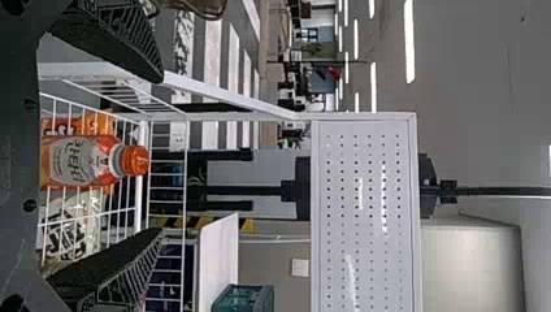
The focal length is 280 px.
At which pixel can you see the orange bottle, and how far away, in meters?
(81, 160), 0.322 meters

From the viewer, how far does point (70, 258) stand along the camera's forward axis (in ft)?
1.785

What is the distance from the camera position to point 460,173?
2.654 m

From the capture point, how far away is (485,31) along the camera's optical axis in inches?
95.10

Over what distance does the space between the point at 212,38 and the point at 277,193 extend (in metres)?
2.765

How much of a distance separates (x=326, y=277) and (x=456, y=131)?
2.882 m

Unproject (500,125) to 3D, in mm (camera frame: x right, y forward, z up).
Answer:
(1765, 2181, 231)

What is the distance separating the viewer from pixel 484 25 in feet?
7.983

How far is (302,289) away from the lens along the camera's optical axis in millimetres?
2069

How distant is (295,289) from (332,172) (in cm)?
183.2

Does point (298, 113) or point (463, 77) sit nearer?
point (298, 113)

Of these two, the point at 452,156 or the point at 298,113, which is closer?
the point at 298,113

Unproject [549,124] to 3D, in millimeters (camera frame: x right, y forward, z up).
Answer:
(1719, 1754, 193)

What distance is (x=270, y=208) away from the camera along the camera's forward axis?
2.145m

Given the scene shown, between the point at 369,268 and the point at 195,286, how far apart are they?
0.918 meters

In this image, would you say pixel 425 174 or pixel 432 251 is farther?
pixel 432 251

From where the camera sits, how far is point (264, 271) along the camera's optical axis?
213.6 centimetres

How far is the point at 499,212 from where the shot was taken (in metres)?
2.118
